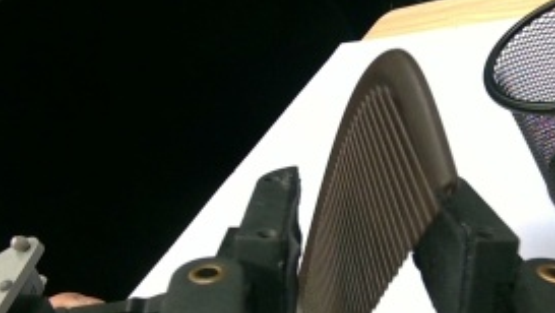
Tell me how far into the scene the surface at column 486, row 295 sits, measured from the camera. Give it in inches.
2.8 inches.
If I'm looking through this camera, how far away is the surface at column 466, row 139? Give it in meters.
0.339 meters.
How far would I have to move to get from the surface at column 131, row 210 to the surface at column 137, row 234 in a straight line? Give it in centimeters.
7.2 centimeters.
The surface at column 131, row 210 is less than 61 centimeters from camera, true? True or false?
False.
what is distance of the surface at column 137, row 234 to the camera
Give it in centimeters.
124.3 centimeters.
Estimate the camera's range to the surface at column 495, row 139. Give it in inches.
12.5 inches.
